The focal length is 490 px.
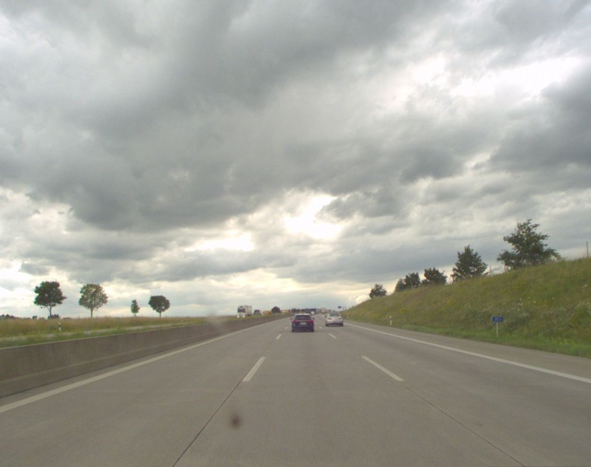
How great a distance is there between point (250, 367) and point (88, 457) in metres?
8.37

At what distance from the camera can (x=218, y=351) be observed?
61.7 feet

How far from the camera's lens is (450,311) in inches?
1805

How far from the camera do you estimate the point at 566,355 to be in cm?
1506

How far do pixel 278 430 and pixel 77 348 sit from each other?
8.49m

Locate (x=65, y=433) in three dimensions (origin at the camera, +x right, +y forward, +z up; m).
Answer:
(-2.92, 5.85, -2.51)

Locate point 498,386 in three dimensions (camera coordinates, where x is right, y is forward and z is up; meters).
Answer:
(3.94, 9.15, -2.95)

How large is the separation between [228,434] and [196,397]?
287 centimetres

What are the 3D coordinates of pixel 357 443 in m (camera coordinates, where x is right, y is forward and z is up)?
(0.71, 5.29, -2.37)

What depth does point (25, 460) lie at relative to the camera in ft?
15.7

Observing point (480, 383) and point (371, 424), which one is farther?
point (480, 383)

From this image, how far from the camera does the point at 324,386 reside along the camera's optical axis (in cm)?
942

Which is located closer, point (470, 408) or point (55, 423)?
point (55, 423)

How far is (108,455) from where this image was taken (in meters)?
4.92

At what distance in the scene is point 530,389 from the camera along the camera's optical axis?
8761 mm

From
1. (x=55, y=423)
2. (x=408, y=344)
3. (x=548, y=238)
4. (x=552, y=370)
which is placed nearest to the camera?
(x=55, y=423)

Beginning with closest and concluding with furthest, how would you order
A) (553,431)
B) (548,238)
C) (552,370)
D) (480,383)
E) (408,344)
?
(553,431) → (480,383) → (552,370) → (408,344) → (548,238)

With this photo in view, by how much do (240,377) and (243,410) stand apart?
392 cm

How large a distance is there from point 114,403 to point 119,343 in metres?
7.91

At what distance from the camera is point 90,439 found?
5628 mm

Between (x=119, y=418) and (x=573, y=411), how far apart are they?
6.62 meters

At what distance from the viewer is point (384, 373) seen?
11.3 metres

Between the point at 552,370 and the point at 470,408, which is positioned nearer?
the point at 470,408
